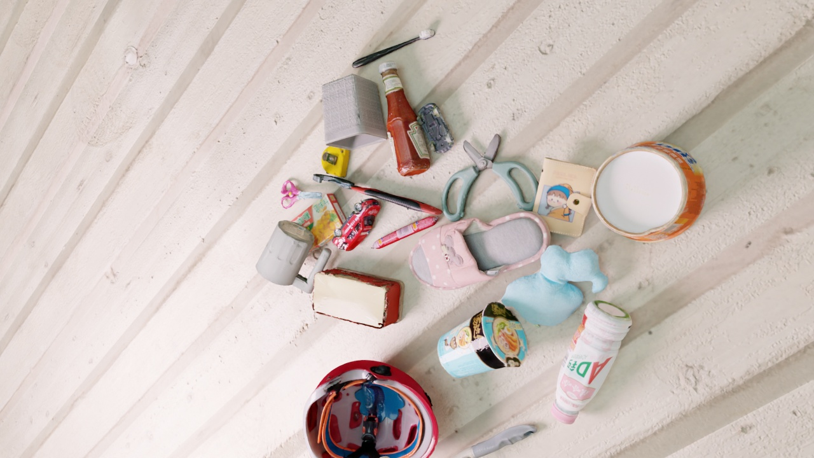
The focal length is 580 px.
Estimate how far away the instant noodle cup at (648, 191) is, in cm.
81.6
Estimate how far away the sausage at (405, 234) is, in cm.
107.2
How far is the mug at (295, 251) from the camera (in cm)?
114.3
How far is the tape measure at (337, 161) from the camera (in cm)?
113.7
